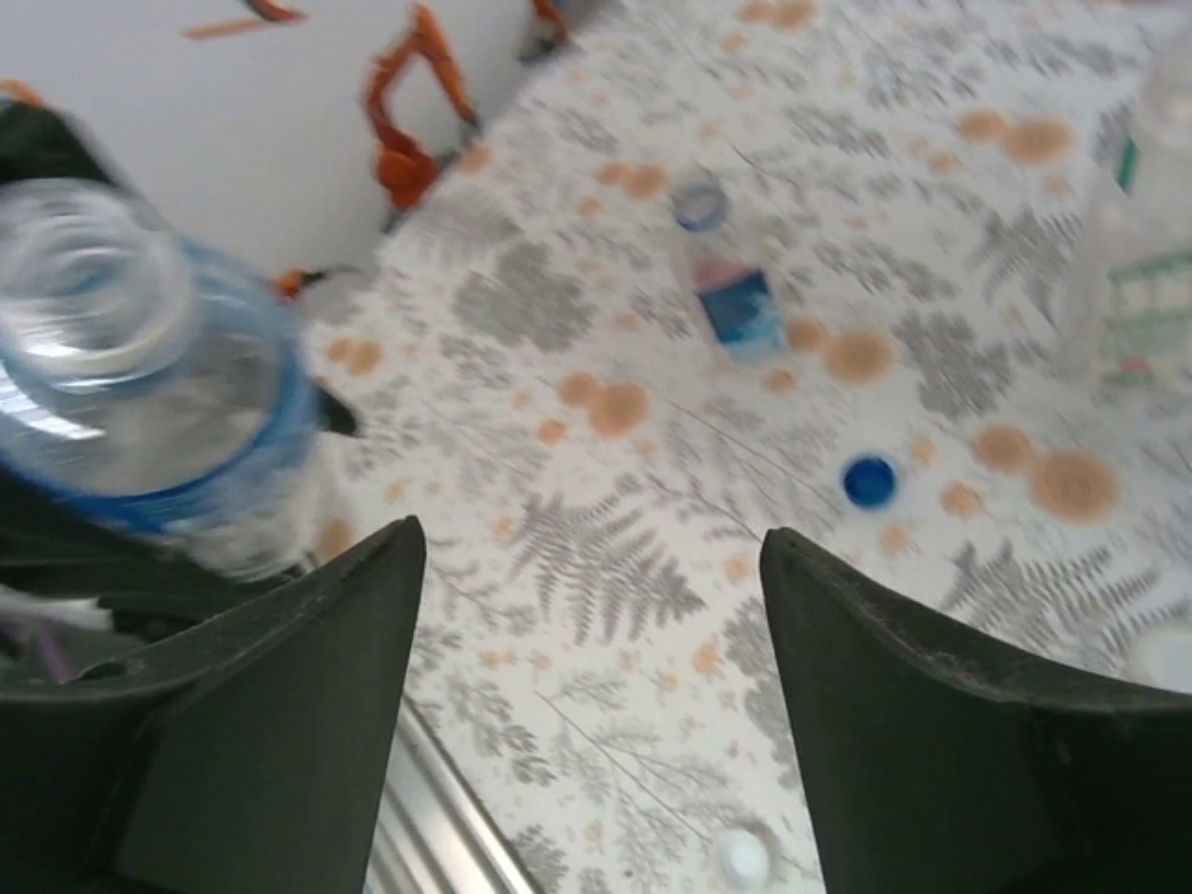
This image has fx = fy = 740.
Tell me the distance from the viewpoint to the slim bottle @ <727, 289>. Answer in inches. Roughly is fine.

Maybe 16 inches.

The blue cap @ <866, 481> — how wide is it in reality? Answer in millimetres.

30 millimetres or so.

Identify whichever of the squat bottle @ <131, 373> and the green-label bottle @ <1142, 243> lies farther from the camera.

The green-label bottle, it's more distant.

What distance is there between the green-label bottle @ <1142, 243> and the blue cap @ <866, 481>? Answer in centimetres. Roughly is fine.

Around 18 centimetres.

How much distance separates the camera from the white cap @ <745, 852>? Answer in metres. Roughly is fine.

Maybe 0.39 metres.

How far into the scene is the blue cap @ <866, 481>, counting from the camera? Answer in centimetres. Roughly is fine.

Maybe 44 centimetres.

